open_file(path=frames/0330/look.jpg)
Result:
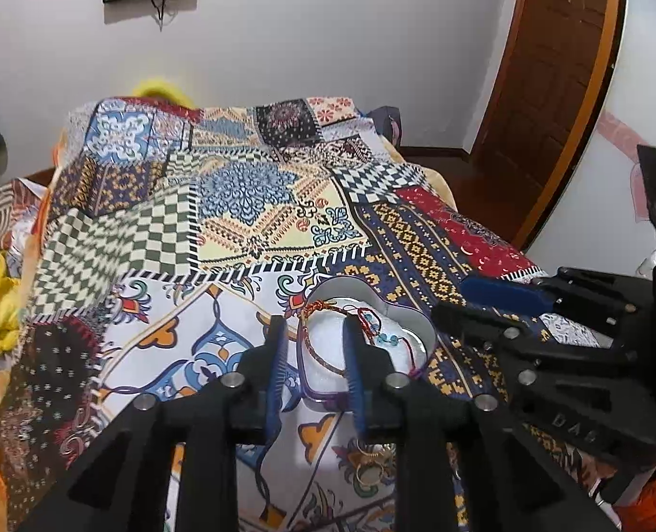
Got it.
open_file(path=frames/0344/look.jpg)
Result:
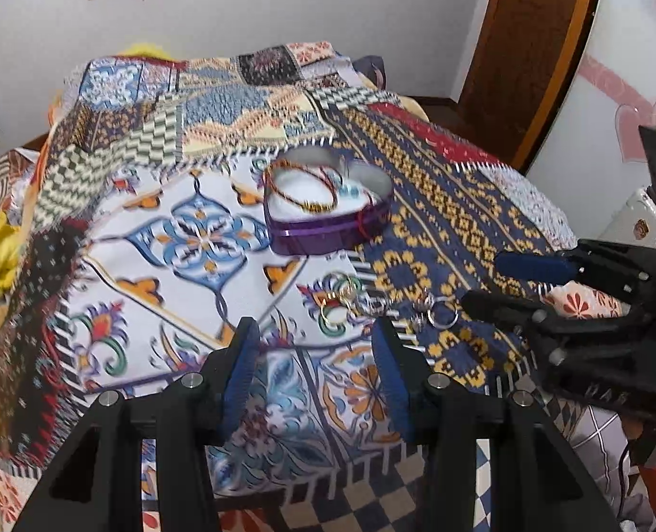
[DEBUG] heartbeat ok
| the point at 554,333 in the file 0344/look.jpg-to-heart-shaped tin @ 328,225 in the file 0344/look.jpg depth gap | 93 mm. |
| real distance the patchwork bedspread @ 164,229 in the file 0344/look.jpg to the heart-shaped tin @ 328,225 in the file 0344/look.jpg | 117 mm. |
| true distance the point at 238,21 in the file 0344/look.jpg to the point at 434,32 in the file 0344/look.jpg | 1234 mm. |
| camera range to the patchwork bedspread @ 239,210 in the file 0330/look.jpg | 294 mm. |
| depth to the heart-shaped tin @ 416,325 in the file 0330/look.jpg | 207 mm. |
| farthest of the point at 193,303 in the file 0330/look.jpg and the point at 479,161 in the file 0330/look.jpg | The point at 479,161 in the file 0330/look.jpg. |
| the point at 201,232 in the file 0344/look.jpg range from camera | 202 mm. |
